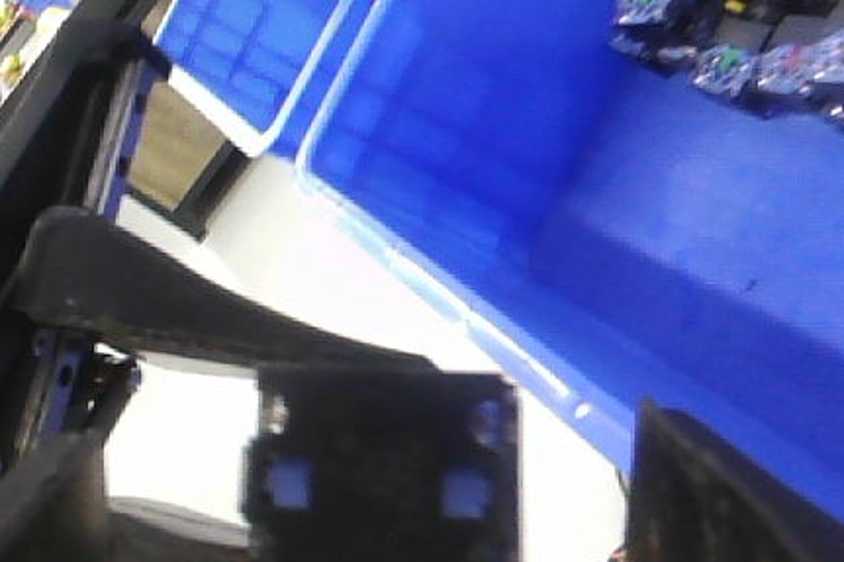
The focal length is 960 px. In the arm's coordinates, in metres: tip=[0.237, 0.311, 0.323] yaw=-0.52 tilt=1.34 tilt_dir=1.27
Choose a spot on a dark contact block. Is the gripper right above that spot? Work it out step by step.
Dark contact block: at (384, 496)
Where the gripper would land: (379, 496)
Offset right in the image ≈ 0.000 m
Offset up in the image ≈ 0.001 m
Image right, in the arm's axes = (cos(yaw), sin(yaw)) = (cos(-0.52), sin(-0.52)) = (0.868, -0.497)
Image up, in the arm's axes = (-sin(yaw), cos(yaw)) = (0.497, 0.868)
Move = offset right × image right + offset up × image up = 0.000 × (0.868, -0.497) + 0.001 × (0.497, 0.868) = (0.000, 0.001) m
New position = tip + move = (0.237, 0.311) + (0.000, 0.001) = (0.237, 0.312) m
Distance to move = √(0.000² + 0.001²) = 0.001 m
Lined up (within 0.02 m)? 0.001 < 0.02, so yes
